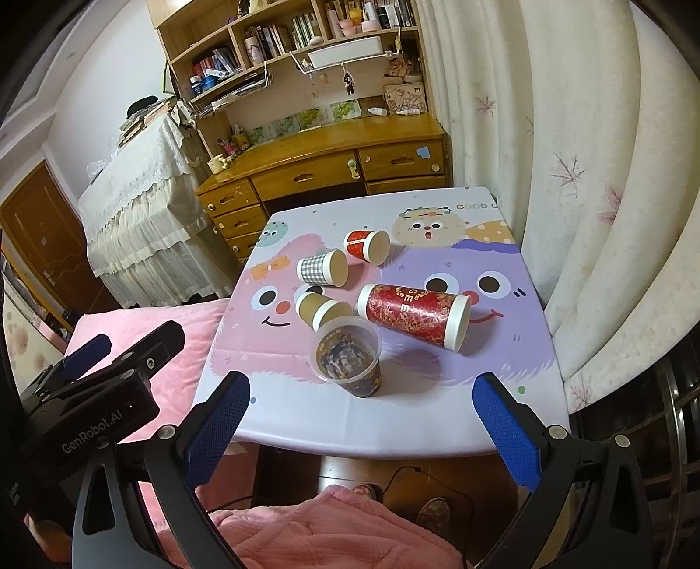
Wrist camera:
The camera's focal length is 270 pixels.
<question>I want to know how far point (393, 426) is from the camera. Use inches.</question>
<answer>The depth is 15.2in.</answer>
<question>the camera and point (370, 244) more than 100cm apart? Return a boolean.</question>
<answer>false</answer>
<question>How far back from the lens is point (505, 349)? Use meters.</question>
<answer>Close to 0.423m.</answer>
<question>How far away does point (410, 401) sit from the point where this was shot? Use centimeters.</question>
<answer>That's 40.9cm.</answer>
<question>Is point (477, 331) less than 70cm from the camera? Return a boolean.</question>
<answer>true</answer>
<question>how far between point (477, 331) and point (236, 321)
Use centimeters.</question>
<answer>It comes to 52.6cm.</answer>
